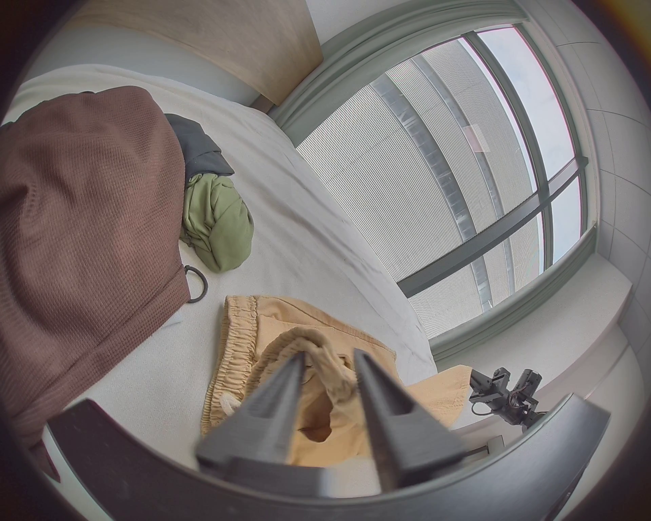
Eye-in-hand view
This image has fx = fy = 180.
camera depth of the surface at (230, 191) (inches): 7.9
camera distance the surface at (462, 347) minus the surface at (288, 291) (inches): 45.3
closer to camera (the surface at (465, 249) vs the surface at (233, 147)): surface at (233, 147)
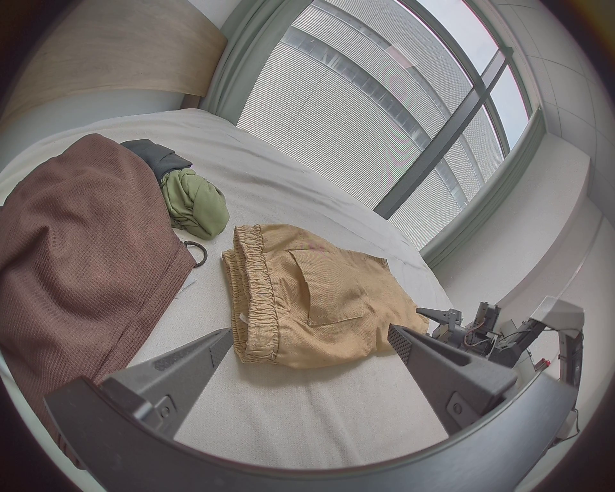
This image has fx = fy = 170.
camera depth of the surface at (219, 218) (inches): 8.8
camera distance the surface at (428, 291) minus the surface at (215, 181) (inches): 13.9
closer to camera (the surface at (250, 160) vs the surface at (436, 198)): surface at (250, 160)
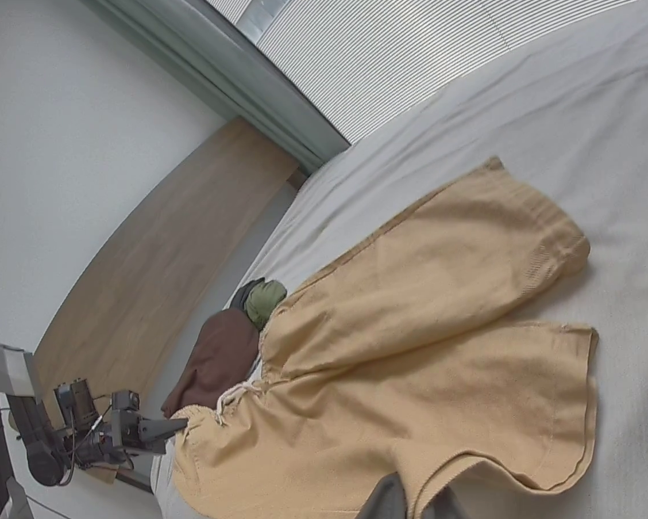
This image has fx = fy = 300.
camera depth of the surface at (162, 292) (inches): 40.5
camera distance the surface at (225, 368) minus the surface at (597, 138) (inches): 13.2
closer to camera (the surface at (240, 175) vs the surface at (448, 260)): surface at (448, 260)
